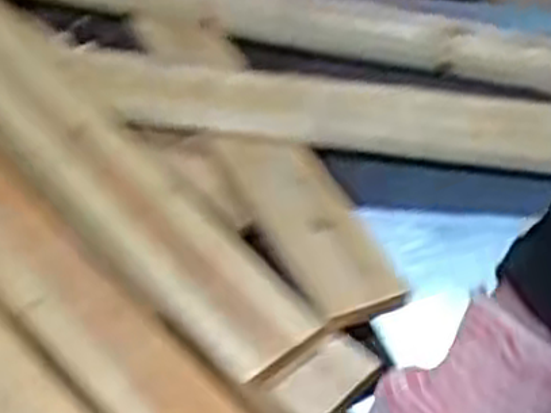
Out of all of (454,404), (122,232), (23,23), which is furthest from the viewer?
(23,23)

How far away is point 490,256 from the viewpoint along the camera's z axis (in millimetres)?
741

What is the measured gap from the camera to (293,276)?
69.8 cm

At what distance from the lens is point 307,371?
0.623m

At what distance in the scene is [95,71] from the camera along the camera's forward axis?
0.859m

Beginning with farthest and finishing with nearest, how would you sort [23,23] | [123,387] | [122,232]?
1. [23,23]
2. [122,232]
3. [123,387]

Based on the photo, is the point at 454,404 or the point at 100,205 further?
the point at 100,205

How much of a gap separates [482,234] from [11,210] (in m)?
0.339

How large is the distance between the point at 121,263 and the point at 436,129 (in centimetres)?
27.6

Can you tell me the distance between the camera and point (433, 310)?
742 mm

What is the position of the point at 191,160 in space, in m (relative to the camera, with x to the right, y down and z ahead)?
(-0.064, -0.035, 0.789)

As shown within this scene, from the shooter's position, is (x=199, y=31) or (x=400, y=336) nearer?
(x=400, y=336)

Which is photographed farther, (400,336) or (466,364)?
(400,336)

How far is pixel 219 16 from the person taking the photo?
0.936 metres

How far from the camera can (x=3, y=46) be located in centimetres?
81.1

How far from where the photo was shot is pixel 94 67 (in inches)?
34.05

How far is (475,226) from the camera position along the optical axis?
76.1 cm

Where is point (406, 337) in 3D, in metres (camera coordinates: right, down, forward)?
(0.099, 0.099, 0.755)

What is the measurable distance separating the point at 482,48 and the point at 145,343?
0.414 m

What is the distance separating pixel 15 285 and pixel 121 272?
0.232 feet

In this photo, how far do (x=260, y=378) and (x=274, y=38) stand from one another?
1.382ft

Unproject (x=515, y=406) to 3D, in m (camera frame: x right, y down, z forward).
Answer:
(0.108, 0.090, 0.445)
